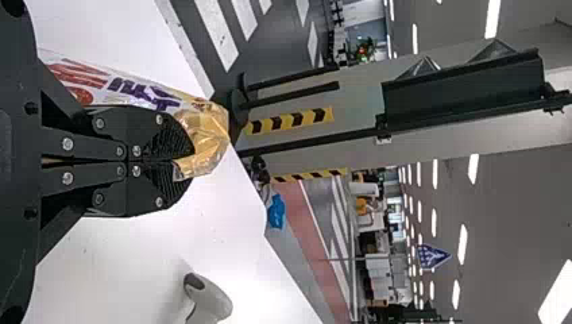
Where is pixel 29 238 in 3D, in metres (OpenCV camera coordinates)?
(-0.089, 0.027, 0.101)

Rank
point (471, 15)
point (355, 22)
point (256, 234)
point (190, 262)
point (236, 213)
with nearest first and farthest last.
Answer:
1. point (190, 262)
2. point (236, 213)
3. point (256, 234)
4. point (471, 15)
5. point (355, 22)

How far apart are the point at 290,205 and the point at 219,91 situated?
6.118 feet

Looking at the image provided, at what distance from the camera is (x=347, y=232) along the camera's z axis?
8.331 m

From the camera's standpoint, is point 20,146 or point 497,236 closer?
point 20,146

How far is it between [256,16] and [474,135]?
262.3 cm

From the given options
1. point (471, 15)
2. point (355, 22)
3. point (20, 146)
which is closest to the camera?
point (20, 146)

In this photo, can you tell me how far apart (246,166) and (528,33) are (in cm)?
261.9

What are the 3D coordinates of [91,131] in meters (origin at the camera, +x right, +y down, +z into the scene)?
(-0.096, -0.014, 0.143)

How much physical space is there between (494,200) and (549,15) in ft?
8.954

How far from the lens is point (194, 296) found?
1.543ft

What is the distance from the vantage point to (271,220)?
9.408 ft

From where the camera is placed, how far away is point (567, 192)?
2.695 metres

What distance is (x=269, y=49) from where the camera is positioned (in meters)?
3.730

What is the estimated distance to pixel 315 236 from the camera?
4709 mm

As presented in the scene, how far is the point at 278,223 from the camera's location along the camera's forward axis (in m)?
2.900

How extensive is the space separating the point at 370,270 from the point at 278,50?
277.23 inches

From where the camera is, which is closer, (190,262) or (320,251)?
(190,262)

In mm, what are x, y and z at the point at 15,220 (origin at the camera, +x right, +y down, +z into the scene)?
(-90, 20, 97)

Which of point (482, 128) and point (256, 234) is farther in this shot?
point (482, 128)

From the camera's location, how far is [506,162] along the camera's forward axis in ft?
12.529

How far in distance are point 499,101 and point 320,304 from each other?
3908mm

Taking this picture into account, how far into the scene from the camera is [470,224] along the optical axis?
5502mm
